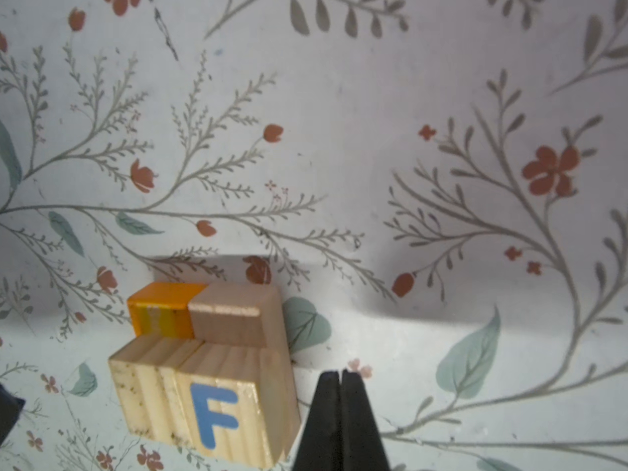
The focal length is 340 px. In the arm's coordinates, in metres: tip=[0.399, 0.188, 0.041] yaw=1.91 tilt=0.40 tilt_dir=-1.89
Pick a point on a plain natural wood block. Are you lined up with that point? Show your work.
Plain natural wood block: pixel (240, 372)
Going straight down, the gripper lands at: (359, 340)
Offset right in the picture ≈ -0.031 m
Offset up in the picture ≈ 0.000 m
Picture right, in the arm's axes = (cos(yaw), sin(yaw)) = (cos(1.91), sin(1.91)) = (-0.333, 0.943)
Picture up, in the arm's axes = (-sin(yaw), cos(yaw)) = (-0.943, -0.333)
Move = offset right × picture right + offset up × picture up = -0.031 × (-0.333, 0.943) + 0.000 × (-0.943, -0.333) = (0.010, -0.029) m
Target = tip + move = (0.399, 0.188) + (0.010, -0.029) = (0.409, 0.159) m
Distance to move = √(0.010² + (-0.029)²) = 0.031 m
Lined up (within 0.02 m)? 0.031 ≥ 0.02, so no
